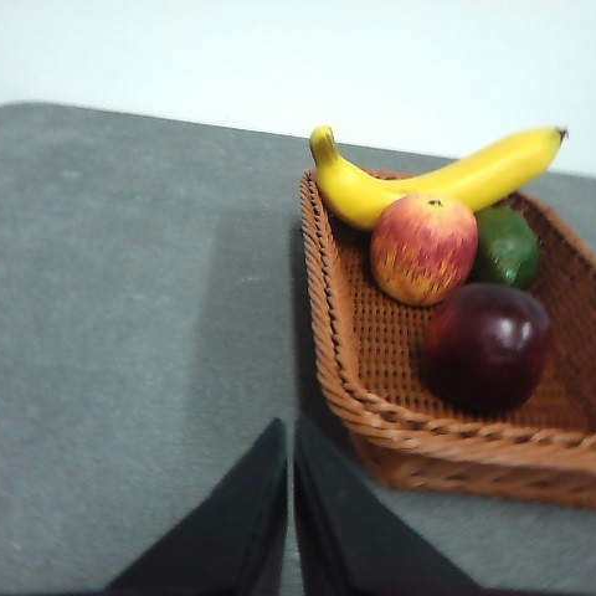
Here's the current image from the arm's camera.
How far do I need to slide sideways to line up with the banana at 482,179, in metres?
0.139 m to the right
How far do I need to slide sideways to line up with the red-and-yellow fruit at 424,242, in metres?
0.082 m to the right
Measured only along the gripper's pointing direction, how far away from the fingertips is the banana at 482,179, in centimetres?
31.4 cm
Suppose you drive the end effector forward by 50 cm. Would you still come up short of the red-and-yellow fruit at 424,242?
no
